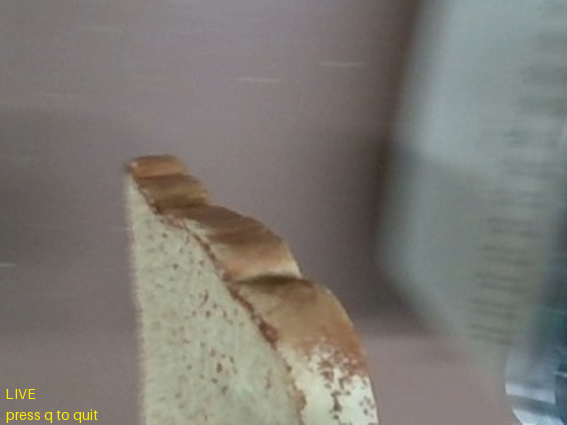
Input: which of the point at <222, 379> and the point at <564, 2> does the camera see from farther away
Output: Looks like the point at <564, 2>.
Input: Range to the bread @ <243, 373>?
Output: About 164 mm from the camera.
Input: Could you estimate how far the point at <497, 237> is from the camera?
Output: Its depth is about 306 mm.
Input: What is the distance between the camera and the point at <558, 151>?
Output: Depth: 267 mm.
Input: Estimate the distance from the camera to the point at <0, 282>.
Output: It's 411 mm away.
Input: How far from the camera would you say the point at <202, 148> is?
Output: Depth: 412 mm.
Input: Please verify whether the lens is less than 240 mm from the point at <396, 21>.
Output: no
